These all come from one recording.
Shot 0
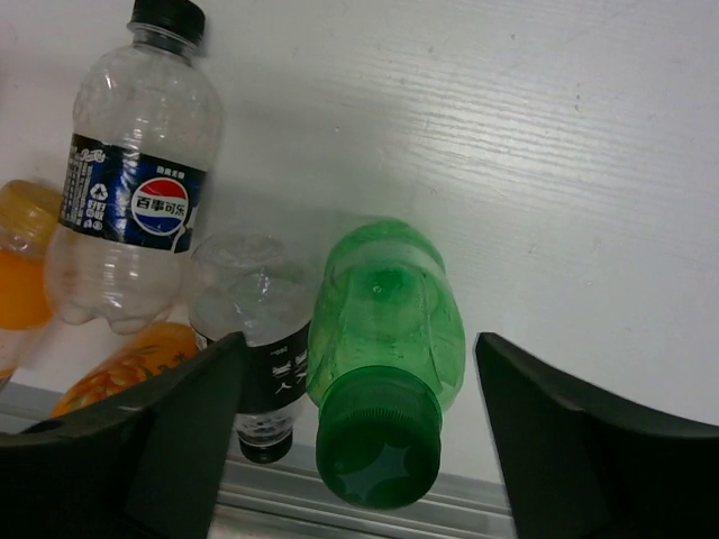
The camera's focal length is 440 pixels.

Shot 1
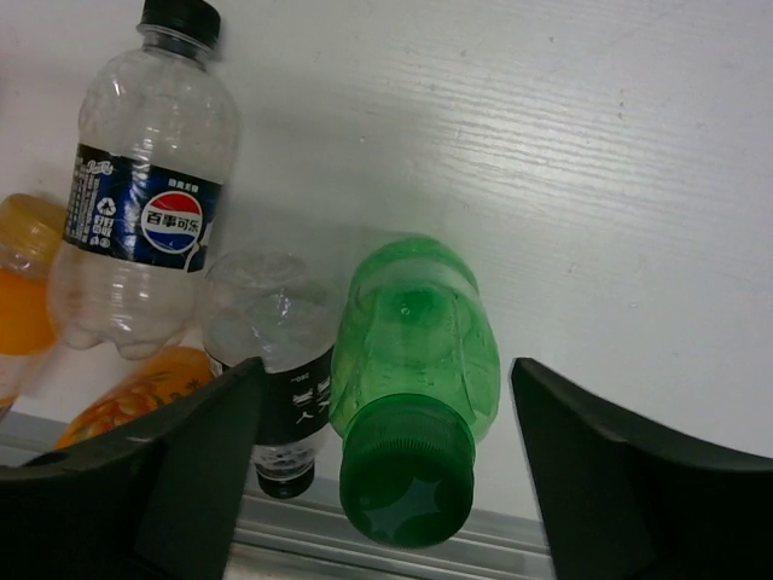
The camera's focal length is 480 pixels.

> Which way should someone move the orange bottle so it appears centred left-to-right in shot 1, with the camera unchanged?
Right
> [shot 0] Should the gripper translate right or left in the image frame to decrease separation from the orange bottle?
Left
